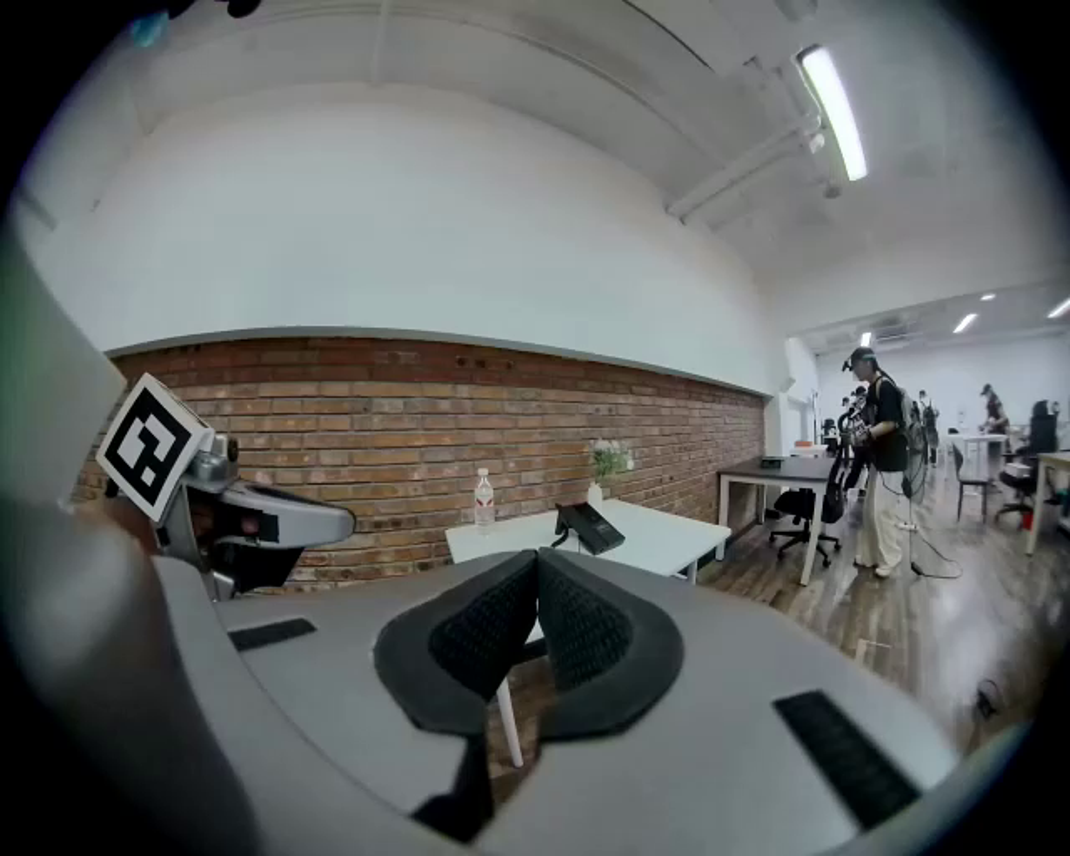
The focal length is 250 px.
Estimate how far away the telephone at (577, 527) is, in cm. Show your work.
True size ≈ 20.3 cm
Endpoints: (555, 526), (619, 531)
Size in the image = √((619 − 555)² + (531 − 526)²) = 64 px
Depth = focal length × true size ÷ size in the image = 250 × 20.3 ÷ 64 = 79.3 cm
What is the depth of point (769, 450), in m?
2.324
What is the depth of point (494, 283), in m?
0.863
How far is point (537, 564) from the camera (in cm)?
10.4
